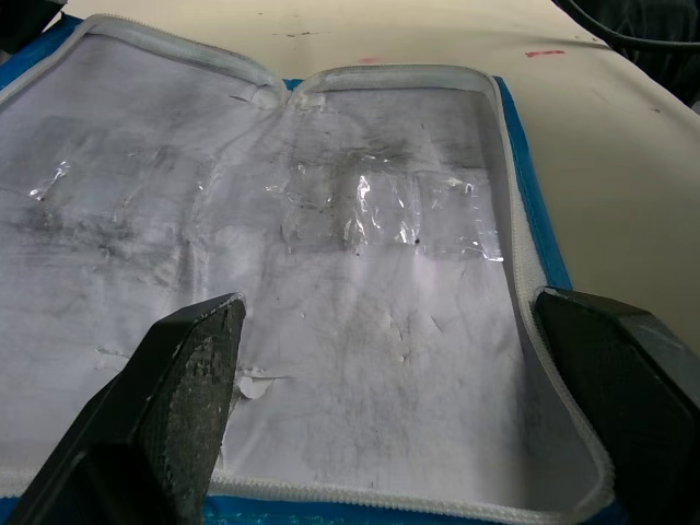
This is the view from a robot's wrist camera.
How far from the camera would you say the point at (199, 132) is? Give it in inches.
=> It's 6 inches away.
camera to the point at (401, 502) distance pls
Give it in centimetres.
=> I'd say 7 centimetres.
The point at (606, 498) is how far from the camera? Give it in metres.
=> Depth: 0.07 metres.
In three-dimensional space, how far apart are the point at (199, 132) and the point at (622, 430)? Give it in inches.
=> ~5 inches
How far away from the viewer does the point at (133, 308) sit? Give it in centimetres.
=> It's 10 centimetres away.
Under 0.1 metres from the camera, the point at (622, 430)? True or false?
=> True
